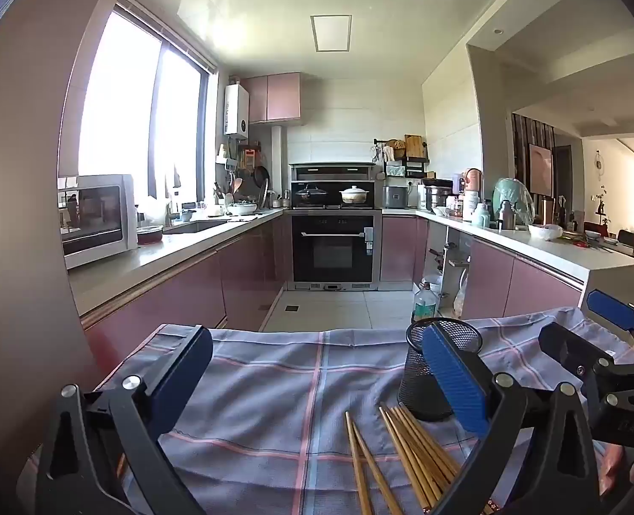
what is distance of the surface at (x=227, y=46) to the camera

1.61 meters

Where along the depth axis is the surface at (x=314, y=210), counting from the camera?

2.37 meters

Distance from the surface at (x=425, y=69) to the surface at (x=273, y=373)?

2.92 meters

